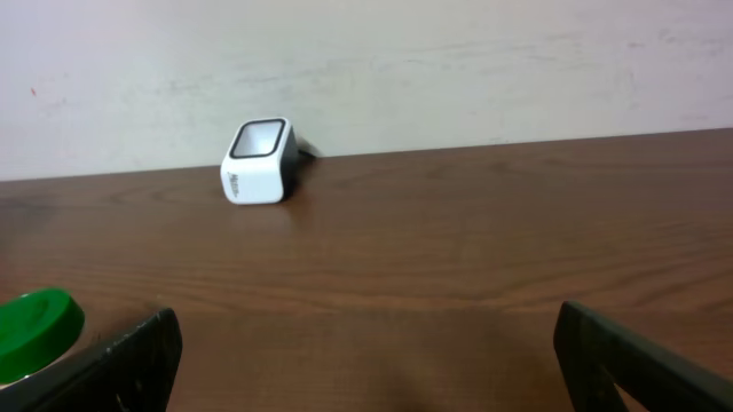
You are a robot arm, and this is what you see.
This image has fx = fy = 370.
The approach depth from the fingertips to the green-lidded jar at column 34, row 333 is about 4.4 in.
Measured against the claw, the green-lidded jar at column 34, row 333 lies left.
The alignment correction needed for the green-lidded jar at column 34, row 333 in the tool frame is 8.5 in left and 4.2 in down.
